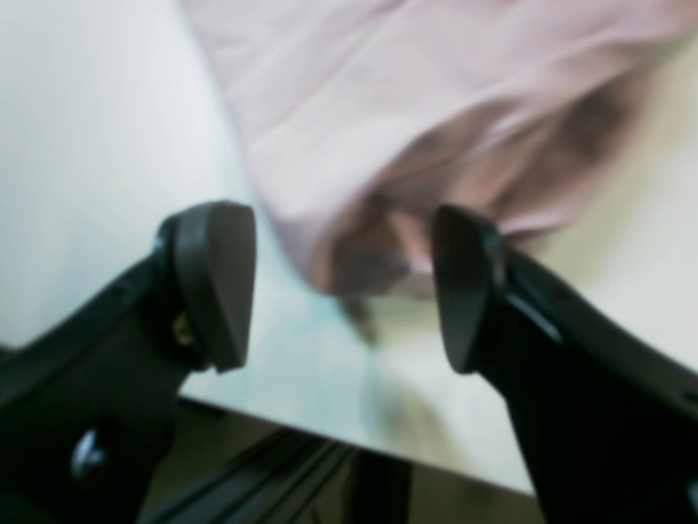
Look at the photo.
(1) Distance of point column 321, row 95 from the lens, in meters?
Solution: 0.188 meters.
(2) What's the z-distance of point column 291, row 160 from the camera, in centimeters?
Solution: 18.6 centimeters.
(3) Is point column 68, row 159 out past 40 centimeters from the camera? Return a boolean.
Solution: False
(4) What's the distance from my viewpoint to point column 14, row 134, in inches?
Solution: 9.5 inches.
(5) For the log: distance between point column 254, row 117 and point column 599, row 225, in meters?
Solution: 0.158 meters.
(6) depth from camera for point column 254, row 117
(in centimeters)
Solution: 19.5 centimeters.
